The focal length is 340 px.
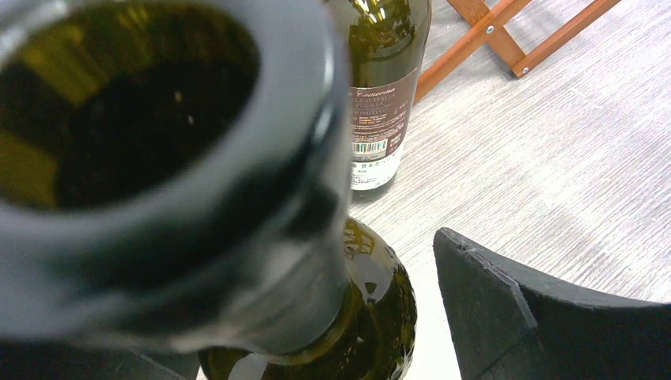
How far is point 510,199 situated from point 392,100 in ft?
0.638

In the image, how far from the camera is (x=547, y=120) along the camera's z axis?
369mm

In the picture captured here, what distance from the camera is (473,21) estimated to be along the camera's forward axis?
316mm

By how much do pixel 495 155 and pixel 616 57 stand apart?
0.719 feet

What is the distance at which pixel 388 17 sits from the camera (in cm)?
16.8

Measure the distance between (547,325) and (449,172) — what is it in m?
0.291

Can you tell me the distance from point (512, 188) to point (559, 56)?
0.206 metres

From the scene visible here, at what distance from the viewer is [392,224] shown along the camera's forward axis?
1.058 feet

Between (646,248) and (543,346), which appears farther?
(646,248)

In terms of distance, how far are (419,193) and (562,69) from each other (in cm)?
24.7

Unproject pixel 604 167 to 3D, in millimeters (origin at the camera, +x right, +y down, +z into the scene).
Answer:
(271, -25, 340)

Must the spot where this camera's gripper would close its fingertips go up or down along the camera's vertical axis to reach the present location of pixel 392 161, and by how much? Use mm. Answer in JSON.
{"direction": "up", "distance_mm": 43}

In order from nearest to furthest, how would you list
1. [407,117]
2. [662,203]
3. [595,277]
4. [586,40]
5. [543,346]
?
[543,346], [407,117], [595,277], [662,203], [586,40]

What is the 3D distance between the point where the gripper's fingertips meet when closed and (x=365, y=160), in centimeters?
11.8

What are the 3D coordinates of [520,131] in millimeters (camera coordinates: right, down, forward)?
(199, -66, 364)

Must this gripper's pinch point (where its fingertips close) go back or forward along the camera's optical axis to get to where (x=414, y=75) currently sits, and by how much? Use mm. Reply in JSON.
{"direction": "forward", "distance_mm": 52}

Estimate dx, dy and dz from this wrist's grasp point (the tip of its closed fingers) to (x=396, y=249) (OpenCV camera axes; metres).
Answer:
(0.059, 0.034, 0.162)

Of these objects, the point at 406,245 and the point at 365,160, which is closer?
the point at 365,160

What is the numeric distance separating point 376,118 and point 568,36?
0.957 ft

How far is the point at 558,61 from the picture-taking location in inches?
16.08

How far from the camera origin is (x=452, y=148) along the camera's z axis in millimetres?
359

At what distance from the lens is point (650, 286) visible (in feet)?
0.939

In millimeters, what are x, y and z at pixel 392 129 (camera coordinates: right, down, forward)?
(39, -43, 233)

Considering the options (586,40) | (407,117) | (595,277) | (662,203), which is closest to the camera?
(407,117)

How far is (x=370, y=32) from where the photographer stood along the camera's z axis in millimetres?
169

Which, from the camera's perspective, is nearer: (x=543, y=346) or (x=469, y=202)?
(x=543, y=346)

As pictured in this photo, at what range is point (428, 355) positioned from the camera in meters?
0.270
